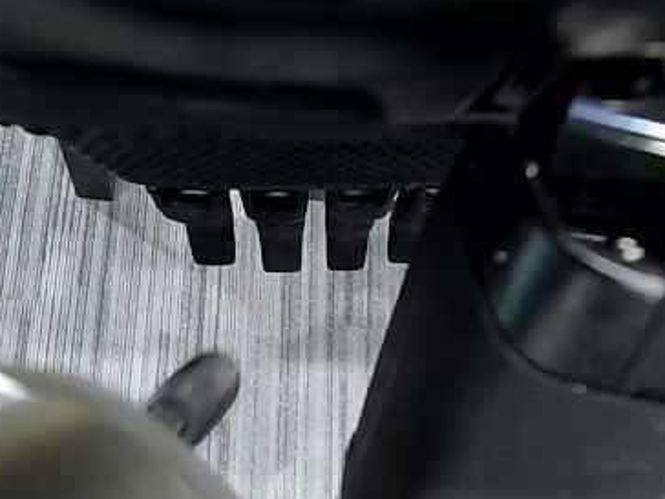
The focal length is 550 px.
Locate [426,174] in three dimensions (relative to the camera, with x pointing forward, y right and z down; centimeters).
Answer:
(7.5, 1.2, -0.9)

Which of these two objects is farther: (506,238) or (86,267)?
(86,267)

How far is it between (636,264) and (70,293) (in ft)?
2.102

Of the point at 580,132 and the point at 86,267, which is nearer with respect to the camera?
the point at 580,132

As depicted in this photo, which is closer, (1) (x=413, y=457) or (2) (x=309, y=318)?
(1) (x=413, y=457)

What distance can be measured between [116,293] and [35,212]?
0.421ft

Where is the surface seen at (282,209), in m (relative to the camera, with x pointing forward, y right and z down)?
(0.131, -0.012, -0.009)

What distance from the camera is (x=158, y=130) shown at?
0.065m

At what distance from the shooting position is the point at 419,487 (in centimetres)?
5.8

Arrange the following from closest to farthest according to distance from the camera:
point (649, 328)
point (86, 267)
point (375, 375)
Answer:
point (649, 328) → point (375, 375) → point (86, 267)

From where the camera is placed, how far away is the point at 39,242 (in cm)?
61.8

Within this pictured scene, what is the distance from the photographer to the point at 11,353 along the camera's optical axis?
56.6cm

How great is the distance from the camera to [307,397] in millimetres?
617

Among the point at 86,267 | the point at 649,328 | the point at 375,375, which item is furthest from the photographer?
the point at 86,267

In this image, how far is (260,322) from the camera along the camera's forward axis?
638 mm

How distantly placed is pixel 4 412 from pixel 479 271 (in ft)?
0.239

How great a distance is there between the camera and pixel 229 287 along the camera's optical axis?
64.6 cm

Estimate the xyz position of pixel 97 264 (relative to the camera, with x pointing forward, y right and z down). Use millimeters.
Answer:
(622, -263, 17)

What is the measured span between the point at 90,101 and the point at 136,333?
586 mm

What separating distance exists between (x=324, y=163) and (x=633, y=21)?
37mm

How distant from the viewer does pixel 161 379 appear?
589mm

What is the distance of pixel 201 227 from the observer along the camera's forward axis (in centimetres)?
13.6
